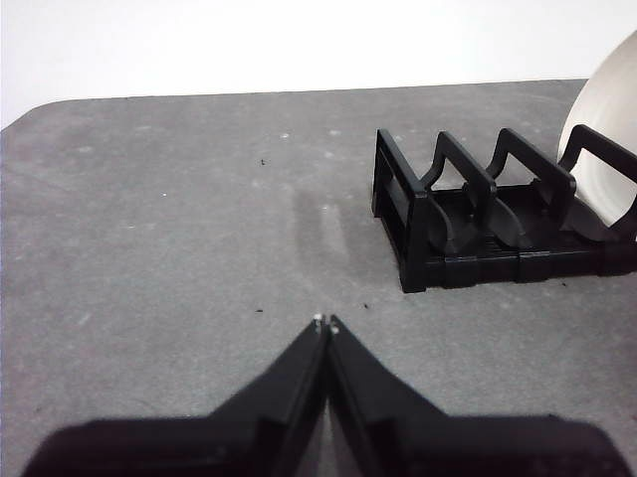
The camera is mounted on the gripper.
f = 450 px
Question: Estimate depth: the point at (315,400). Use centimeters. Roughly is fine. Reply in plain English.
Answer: From the viewpoint of this photo, the point at (315,400) is 10 cm away.

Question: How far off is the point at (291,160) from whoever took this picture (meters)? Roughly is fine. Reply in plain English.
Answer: The depth of the point at (291,160) is 0.51 m.

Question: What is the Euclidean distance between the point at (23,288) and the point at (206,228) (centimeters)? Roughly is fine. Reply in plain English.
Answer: The Euclidean distance from the point at (23,288) to the point at (206,228) measures 14 cm.

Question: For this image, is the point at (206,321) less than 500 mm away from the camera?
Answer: yes

